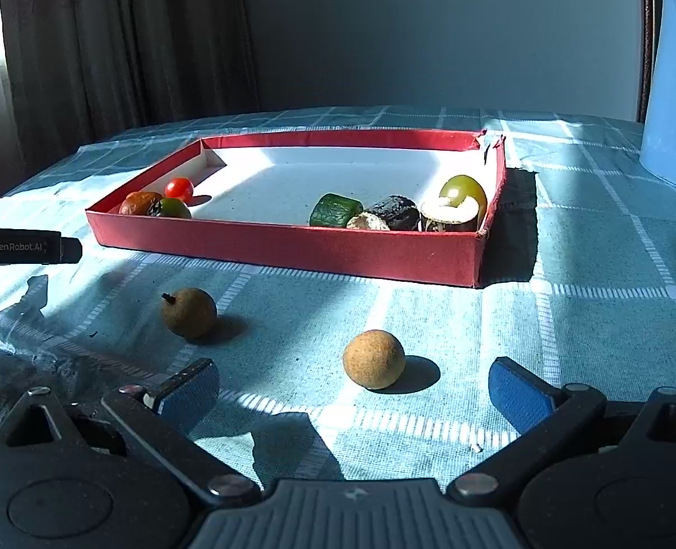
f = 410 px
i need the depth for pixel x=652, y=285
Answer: Pixel x=652, y=285 sits about 20 cm away.
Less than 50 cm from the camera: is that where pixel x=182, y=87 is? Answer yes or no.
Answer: No
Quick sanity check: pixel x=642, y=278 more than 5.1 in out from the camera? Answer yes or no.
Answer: Yes
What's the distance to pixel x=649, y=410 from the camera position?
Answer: It's about 7 cm away.
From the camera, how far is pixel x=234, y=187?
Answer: Around 39 cm.
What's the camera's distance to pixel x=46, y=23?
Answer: Roughly 74 cm.
